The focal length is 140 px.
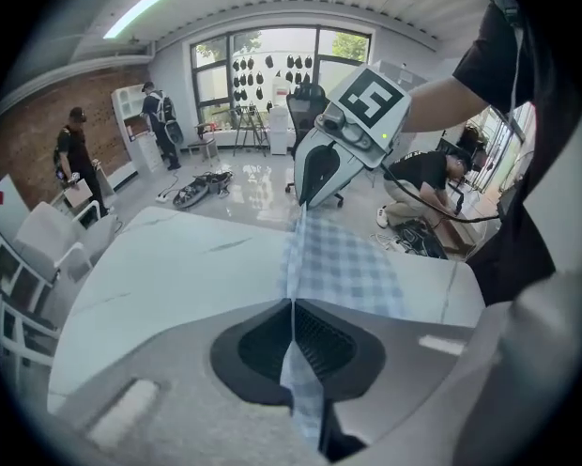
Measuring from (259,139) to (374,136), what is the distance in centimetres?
270.2

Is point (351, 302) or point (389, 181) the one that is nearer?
point (351, 302)

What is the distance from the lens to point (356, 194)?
1669 millimetres

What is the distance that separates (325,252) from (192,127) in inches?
153.92

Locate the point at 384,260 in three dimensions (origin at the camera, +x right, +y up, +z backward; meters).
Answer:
(0.131, -0.040, -0.178)

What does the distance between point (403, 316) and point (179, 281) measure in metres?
0.27

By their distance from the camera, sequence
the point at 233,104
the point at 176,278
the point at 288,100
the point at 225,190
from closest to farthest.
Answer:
the point at 176,278 < the point at 288,100 < the point at 225,190 < the point at 233,104

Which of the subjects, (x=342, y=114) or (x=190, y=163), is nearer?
(x=342, y=114)

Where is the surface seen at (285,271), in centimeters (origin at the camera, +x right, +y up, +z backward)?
(-0.6, -4.5, -16.4)

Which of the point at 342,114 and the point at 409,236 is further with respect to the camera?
the point at 409,236

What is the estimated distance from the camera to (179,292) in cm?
13.4

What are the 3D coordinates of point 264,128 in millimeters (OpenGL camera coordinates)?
(-525, 2056, -2364)

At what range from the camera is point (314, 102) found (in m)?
1.03

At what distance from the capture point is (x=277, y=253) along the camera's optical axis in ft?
0.59

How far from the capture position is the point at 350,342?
0.205 ft

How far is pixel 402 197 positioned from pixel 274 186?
1.37 metres

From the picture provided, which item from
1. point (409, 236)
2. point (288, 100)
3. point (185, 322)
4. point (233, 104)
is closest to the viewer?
point (185, 322)

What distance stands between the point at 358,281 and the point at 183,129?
4125 millimetres

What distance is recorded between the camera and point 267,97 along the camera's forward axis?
2100mm

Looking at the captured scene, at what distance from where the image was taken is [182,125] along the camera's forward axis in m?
2.25

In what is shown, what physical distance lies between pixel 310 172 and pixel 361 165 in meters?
0.08

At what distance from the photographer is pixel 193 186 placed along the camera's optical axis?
143.4 centimetres

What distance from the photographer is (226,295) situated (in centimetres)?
14.0
